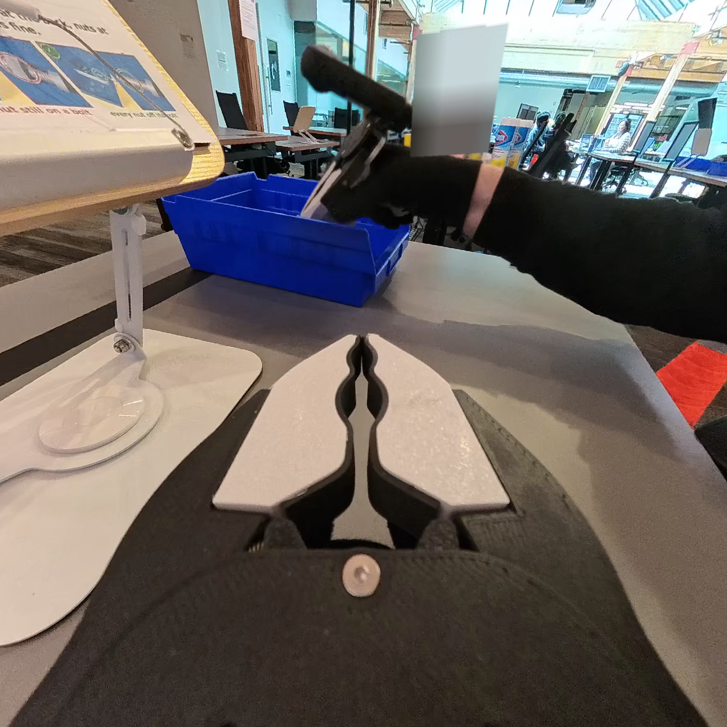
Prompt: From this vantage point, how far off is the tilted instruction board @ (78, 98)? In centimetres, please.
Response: Approximately 16.4 centimetres

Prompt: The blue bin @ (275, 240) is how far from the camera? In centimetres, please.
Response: Approximately 36.9 centimetres

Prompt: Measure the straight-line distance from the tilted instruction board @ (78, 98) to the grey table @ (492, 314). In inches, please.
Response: Approximately 16.5 inches

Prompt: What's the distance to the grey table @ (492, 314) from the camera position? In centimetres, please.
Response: Approximately 41.4 centimetres

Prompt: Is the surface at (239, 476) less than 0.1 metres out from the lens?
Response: Yes

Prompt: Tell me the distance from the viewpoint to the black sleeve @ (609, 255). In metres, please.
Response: Approximately 0.293 metres

